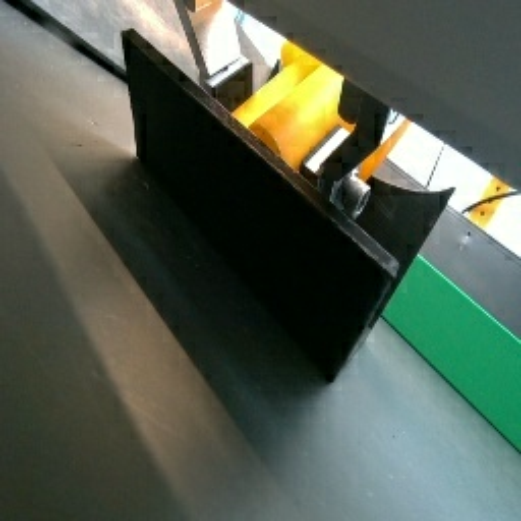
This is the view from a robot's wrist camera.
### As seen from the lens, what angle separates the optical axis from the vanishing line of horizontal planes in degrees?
~14 deg

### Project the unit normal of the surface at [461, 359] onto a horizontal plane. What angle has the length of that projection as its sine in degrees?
~90 deg

